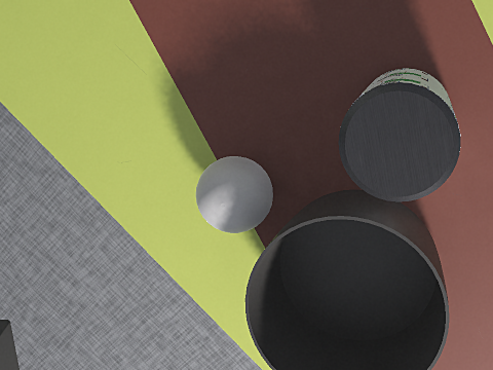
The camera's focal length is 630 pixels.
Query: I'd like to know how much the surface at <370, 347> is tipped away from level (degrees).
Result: 86
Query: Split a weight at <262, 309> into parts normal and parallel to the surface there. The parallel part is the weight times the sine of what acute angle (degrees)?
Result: 88
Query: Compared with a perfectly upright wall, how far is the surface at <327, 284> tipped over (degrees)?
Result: 90
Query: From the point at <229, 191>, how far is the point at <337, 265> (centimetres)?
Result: 11.2
